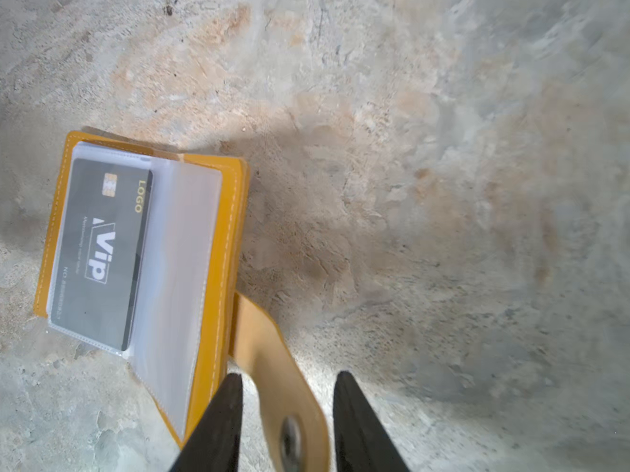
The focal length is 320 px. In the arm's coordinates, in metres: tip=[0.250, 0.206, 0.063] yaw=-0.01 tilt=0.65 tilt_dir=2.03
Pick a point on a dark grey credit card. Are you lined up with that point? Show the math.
Dark grey credit card: pixel (97, 259)
Going straight down, the gripper lands at: (278, 392)
Gap right in the image ≈ -0.114 m
Gap up in the image ≈ 0.034 m
Image right, in the arm's axes = (cos(yaw), sin(yaw)) = (cos(-0.01), sin(-0.01)) = (1.000, -0.010)
Image up, in the arm's axes = (-sin(yaw), cos(yaw)) = (0.010, 1.000)
Move = gap right × image right + gap up × image up = -0.114 × (1.000, -0.010) + 0.034 × (0.010, 1.000) = (-0.114, 0.035) m
New position = tip + move = (0.250, 0.206) + (-0.114, 0.035) = (0.136, 0.241) m
Length of the move = √((-0.114)² + 0.035²) = 0.119 m
Lined up (within 0.02 m)? 0.119 ≥ 0.02, so no
